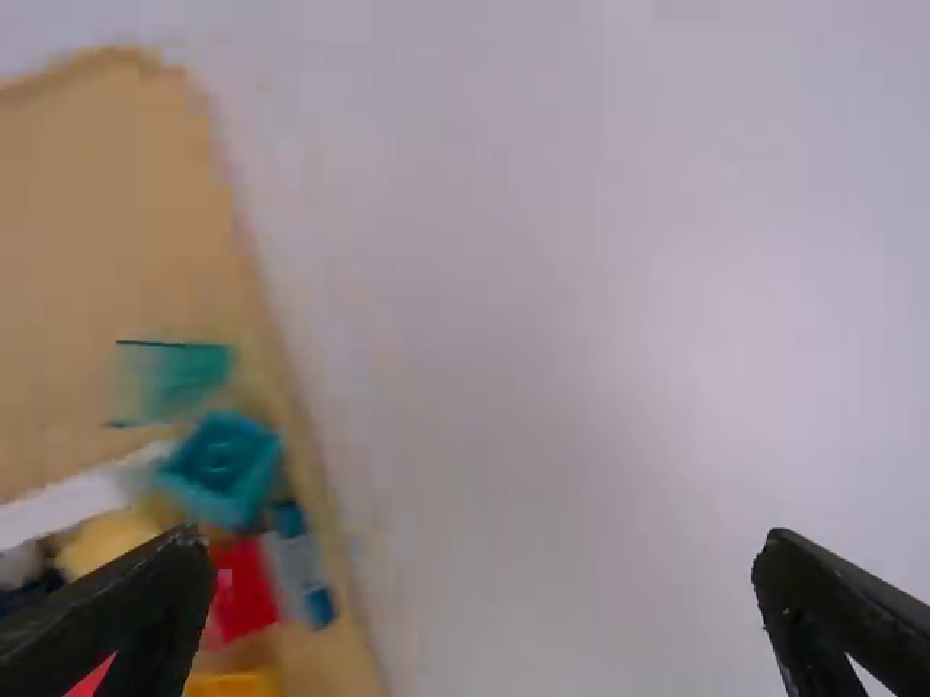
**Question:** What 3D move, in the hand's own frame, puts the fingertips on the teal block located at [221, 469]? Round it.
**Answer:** left 9 centimetres; down 6 centimetres; forward 10 centimetres

